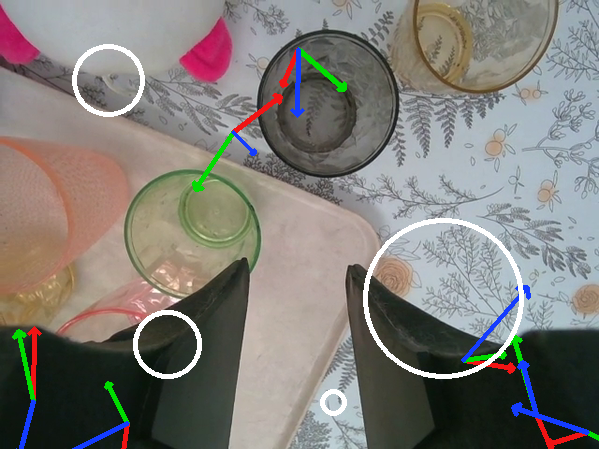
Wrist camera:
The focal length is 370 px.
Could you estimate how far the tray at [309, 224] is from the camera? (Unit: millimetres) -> 280
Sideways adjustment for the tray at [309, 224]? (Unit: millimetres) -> 7 right
